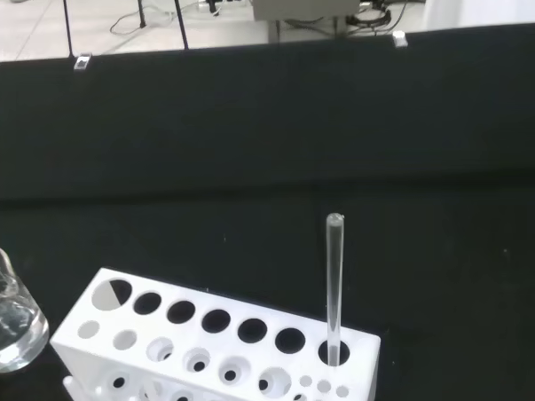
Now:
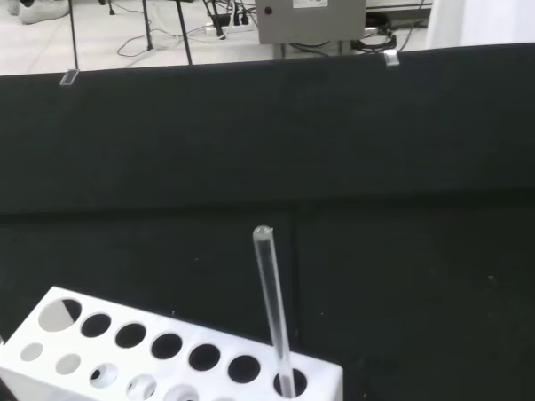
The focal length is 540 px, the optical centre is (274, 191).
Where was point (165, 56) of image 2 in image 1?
[158, 33]
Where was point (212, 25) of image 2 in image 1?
[205, 1]
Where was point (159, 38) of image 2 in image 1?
[151, 15]
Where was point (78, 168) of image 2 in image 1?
[100, 152]
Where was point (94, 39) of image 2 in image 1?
[85, 17]
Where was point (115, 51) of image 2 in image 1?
[108, 28]
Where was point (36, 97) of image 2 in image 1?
[51, 81]
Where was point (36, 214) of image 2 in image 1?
[65, 198]
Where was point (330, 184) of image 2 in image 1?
[347, 165]
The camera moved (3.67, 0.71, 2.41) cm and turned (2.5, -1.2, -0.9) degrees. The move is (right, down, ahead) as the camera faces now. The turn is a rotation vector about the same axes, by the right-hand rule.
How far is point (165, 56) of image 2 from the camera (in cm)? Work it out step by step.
Match in image 1: (158, 33)
Lens distortion: small
With the camera's turn undone = (158, 33) rotated by (-2.5, 1.2, 0.9) degrees = (173, 57)
Shift in x = 173 - 165 = 8 px, too small to triangulate
Depth ≈ 247.0 cm
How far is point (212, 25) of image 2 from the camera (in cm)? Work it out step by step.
Match in image 1: (205, 1)
Lens distortion: small
With the camera's turn undone = (205, 1) rotated by (-2.5, 1.2, 0.9) degrees = (220, 27)
Shift in x = 220 - 212 = 8 px, too small to triangulate
Depth ≈ 267.3 cm
